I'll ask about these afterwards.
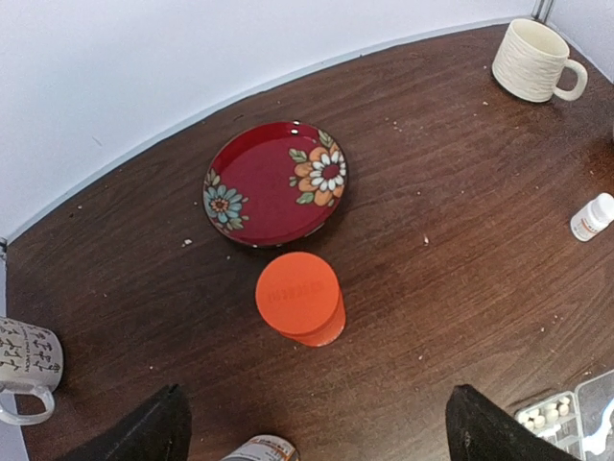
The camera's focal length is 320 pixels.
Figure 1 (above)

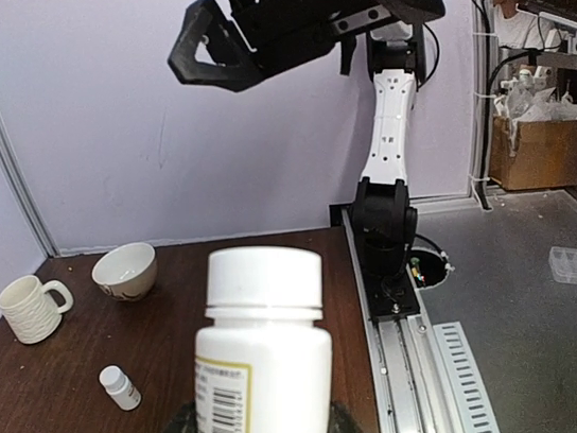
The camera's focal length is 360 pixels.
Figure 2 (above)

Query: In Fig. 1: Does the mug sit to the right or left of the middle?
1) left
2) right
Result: 2) right
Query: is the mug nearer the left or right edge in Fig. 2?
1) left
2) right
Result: 1) left
